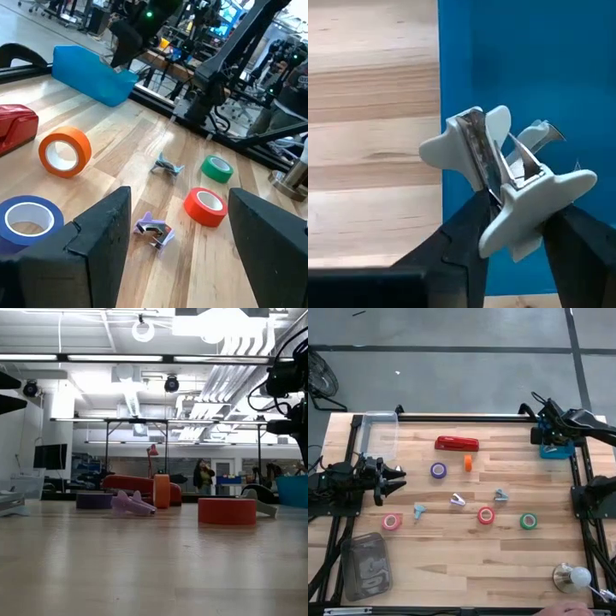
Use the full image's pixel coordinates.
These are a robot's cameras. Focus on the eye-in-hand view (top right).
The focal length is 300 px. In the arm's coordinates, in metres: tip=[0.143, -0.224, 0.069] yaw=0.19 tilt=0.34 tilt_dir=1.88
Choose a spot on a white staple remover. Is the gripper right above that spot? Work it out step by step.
White staple remover: at (504, 169)
Where the gripper would land: (518, 202)
Error right in the image ~ -0.006 m
Error up in the image ~ 0.013 m
Image right, in the arm's axes = (cos(yaw), sin(yaw)) = (cos(0.19), sin(0.19)) = (0.982, 0.189)
Image up, in the arm's axes = (-sin(yaw), cos(yaw)) = (-0.189, 0.982)
Move = error right * image right + error up * image up = -0.006 * (0.982, 0.189) + 0.013 * (-0.189, 0.982) = (-0.008, 0.012) m
Target = tip + move = (0.143, -0.224) + (-0.008, 0.012) = (0.135, -0.212) m
Distance to move = sqrt((-0.008)**2 + 0.012**2) = 0.014 m
Lined up (within 0.02 m)? 0.014 < 0.02, so yes
